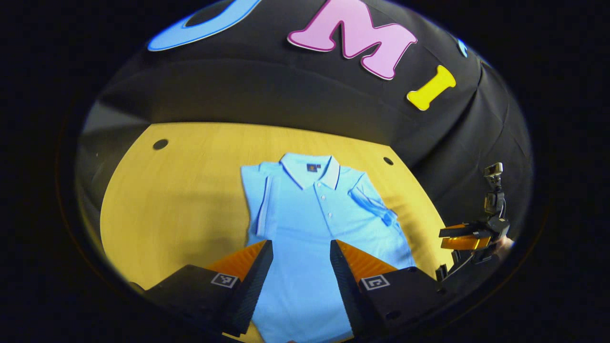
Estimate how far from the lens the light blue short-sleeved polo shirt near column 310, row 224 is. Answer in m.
About 0.281 m from the camera.
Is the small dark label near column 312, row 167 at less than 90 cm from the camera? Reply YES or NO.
YES
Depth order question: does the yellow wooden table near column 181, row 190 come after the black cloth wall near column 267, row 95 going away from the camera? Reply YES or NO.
NO
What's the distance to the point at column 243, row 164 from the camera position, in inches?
The camera is 13.7 in from the point at column 243, row 164.
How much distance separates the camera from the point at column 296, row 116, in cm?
Somewhere near 45.9 cm.
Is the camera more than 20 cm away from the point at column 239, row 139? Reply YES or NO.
YES
